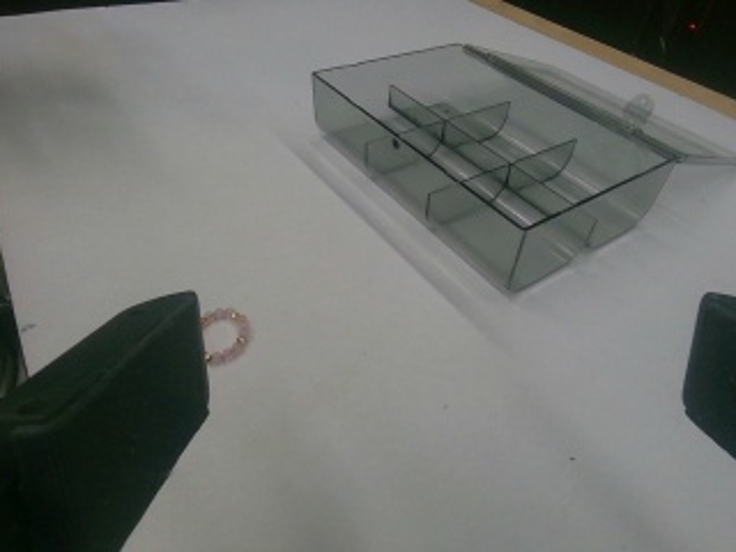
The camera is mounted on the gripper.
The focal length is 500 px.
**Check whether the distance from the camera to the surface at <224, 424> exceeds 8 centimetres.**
Yes

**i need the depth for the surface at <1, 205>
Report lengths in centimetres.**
27.4 centimetres

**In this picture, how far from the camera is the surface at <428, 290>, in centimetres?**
24.2 centimetres

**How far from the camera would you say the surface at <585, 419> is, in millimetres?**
194 millimetres

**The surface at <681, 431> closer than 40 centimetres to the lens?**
Yes

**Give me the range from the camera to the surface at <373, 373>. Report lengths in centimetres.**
20.6 centimetres

